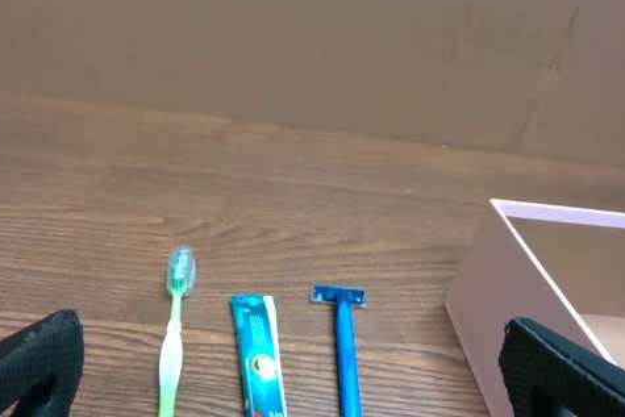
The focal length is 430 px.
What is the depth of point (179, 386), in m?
0.256
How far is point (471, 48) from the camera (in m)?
0.564
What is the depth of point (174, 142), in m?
0.523
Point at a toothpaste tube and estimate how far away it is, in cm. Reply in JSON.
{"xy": [255, 312], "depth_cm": 30.1}
